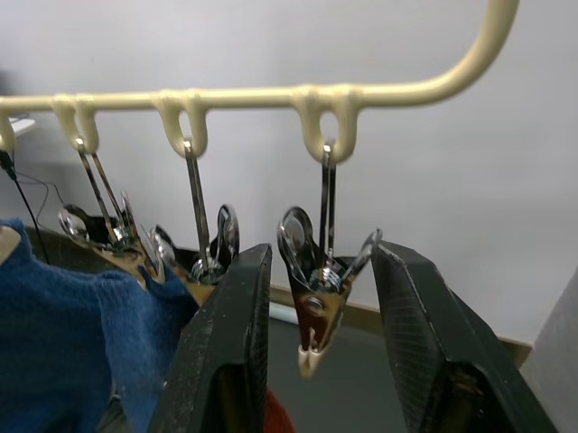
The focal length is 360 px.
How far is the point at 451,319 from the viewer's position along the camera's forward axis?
2.63 inches

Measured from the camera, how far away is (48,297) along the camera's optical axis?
17.1 cm

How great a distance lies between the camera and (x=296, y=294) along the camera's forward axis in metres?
0.117

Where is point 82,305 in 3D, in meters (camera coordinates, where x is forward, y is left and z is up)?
(0.175, 0.103, -0.047)

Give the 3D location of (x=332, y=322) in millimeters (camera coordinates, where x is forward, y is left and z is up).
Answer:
(120, -15, -37)

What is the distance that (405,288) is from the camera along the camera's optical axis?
0.077 meters

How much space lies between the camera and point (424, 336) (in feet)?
0.219

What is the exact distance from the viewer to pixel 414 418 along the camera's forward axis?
70 millimetres

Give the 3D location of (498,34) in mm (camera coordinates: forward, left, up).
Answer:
(91, -55, 46)

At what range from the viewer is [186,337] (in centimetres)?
6.7

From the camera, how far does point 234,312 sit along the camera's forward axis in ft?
0.230

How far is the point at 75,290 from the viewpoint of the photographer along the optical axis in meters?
0.173

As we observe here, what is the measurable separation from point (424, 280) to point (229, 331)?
0.140ft
